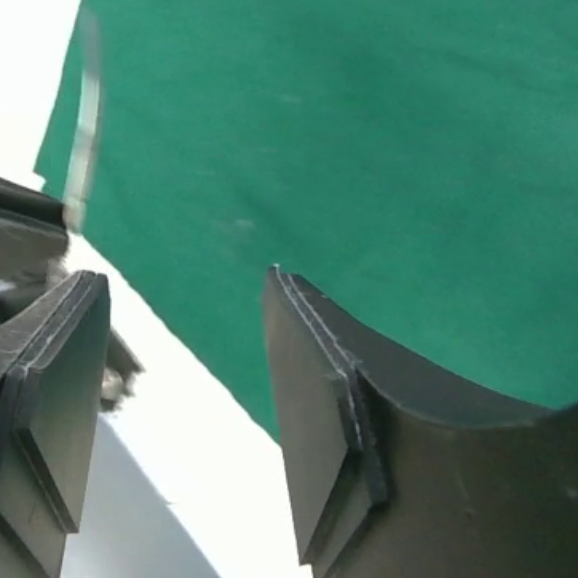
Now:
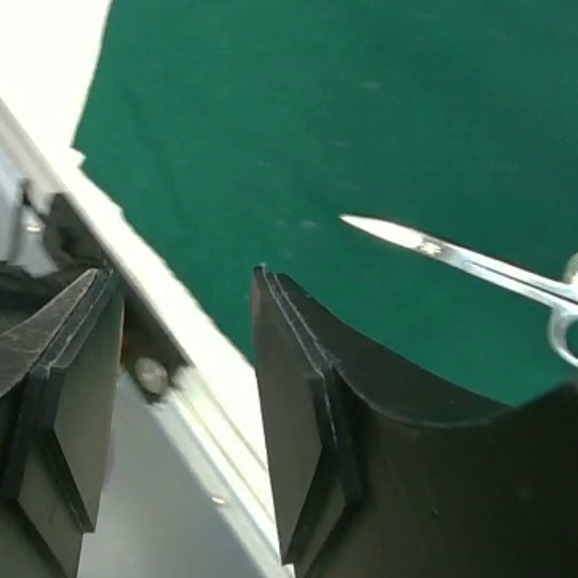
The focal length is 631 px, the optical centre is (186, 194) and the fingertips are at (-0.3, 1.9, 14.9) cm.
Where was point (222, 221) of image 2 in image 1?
[169, 227]
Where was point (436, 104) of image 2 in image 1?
[346, 112]
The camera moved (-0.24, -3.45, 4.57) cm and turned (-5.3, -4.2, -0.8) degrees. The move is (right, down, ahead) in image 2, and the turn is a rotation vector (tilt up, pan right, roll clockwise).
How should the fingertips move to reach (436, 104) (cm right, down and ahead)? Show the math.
Same point in image 1: (346, 112)
Lens distortion: small
Corrected for the turn = (346, 112) rotated by (5.3, 4.2, 0.8) degrees = (401, 52)
Disparity in y = 52 - 104 = -52 px
Pixels from centre = 52 - 194 = -142 px
Depth = (focal length × move down - pixels from centre × move ahead) / disparity = (631 × (-3.45) - (-142) × 4.57) / (-52) = (-2176.95 - (-648.94)) / (-52) = -1528.01 / (-52) = 29.4 cm
Right of the camera = (x - centre x) × depth / focal length = (436 - 186) × 29.4 / 631 = 11.6 cm
Down from the camera = (y - centre y) × depth / focal length = (104 - 194) × 29.4 / 631 = -4.2 cm
From the fingertips = (right, down, depth) - fingertips = (11.6, -4.2, 29.4) - (-0.3, 1.9, 14.9) = (11.9, -6.1, 14.5) cm
Between the fingers? no
